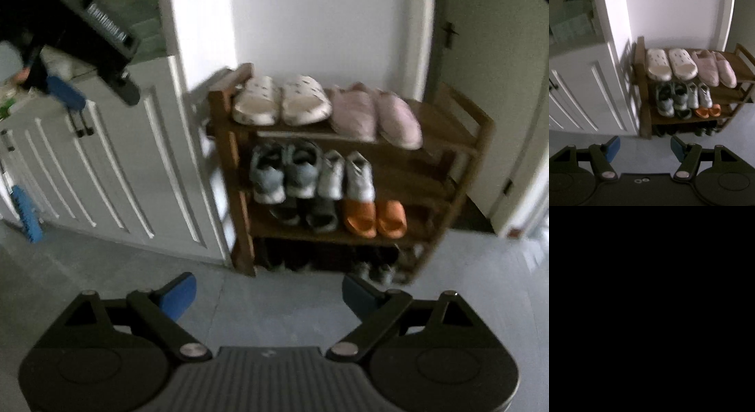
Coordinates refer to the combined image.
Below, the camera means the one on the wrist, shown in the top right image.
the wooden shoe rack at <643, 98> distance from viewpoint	600 mm
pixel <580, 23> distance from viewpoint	443 mm
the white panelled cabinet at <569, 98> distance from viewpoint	610 mm
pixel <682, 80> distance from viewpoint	498 mm
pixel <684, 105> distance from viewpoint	636 mm
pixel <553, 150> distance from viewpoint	936 mm
